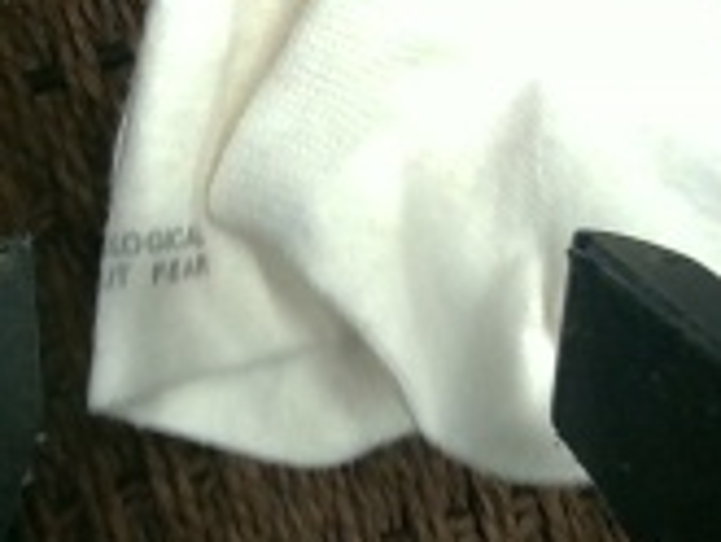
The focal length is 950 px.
Check whether the distance from the camera to the surface at x=185, y=347 exceeds 0.085 m.

yes

Can the camera see the white sock right now?

yes

